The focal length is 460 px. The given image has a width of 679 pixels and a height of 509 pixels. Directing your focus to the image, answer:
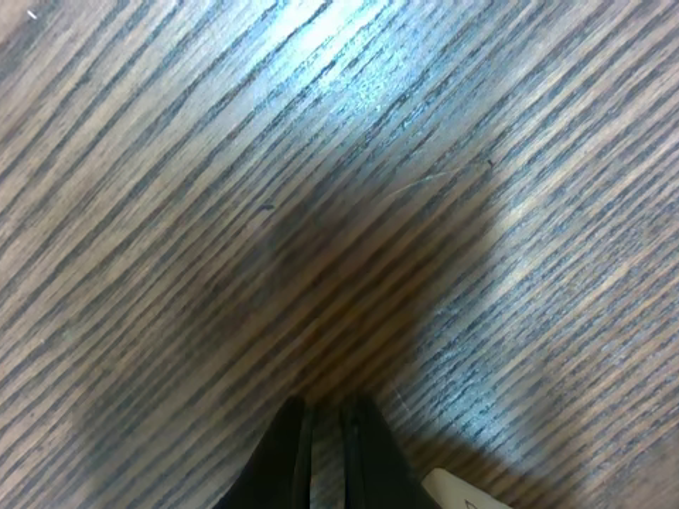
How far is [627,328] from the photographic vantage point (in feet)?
0.308

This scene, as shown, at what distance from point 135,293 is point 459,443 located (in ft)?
0.246

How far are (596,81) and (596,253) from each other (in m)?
0.032

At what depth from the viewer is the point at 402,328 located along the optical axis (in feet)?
0.309

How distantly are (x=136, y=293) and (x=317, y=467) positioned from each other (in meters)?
0.054

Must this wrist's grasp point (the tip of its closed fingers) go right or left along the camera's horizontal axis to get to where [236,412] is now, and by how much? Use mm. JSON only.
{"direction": "left", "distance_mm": 18}

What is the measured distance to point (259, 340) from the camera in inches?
3.72

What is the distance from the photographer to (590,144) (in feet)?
0.287

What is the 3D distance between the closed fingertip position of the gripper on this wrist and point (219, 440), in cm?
2.3

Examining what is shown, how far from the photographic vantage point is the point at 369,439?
0.073 m

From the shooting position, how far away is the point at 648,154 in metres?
0.088

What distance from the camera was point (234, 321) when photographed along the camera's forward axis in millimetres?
94

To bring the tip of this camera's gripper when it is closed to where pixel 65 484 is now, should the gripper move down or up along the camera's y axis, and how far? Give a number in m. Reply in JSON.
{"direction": "down", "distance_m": 0.018}

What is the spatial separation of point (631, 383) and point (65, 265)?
119 mm

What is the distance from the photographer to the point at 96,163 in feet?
0.290

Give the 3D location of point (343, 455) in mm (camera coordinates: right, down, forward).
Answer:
(1, 43, 98)

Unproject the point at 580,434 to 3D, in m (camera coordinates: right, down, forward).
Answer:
(0.051, 0.038, 0.098)

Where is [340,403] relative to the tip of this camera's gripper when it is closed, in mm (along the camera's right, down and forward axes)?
(4, -2, 2)

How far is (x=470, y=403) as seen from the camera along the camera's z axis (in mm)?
97

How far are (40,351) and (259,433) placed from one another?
50 mm

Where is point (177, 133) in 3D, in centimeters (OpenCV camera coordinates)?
(-3.1, -2.3, 8.7)

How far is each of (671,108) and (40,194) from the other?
12.2 cm
